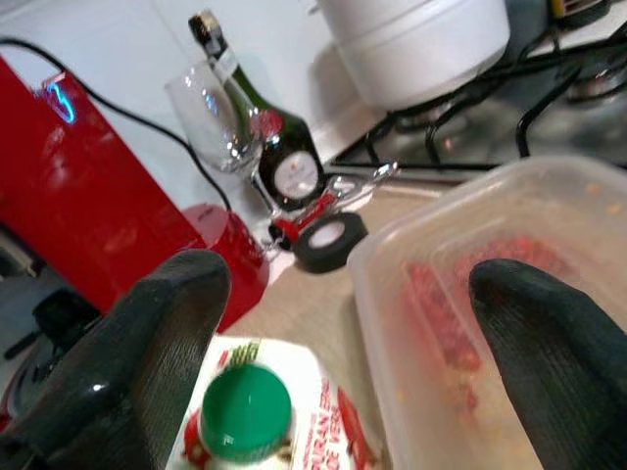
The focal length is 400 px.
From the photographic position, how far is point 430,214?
0.233 meters

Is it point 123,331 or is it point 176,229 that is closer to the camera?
point 123,331

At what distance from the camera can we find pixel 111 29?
0.454 metres

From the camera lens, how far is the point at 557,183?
0.203m

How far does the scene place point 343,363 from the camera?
242mm

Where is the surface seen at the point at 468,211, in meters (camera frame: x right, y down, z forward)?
(0.087, -0.014, 0.227)

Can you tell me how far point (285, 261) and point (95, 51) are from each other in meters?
0.326

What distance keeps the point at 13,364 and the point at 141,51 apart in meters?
0.371

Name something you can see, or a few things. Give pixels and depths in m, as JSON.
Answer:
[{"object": "green cap", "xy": [245, 410], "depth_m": 0.127}]

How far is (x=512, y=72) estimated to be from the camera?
1.338 ft

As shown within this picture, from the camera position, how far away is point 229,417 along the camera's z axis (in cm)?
12.4

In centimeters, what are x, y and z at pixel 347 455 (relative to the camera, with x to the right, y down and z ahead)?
(1.1, 8.0, 14.3)

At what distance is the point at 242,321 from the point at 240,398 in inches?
8.86

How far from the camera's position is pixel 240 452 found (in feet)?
0.389

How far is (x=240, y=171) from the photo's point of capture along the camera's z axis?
1.411 feet

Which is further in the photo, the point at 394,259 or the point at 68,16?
the point at 68,16

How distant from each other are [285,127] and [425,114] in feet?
0.551

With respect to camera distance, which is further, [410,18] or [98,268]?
[410,18]
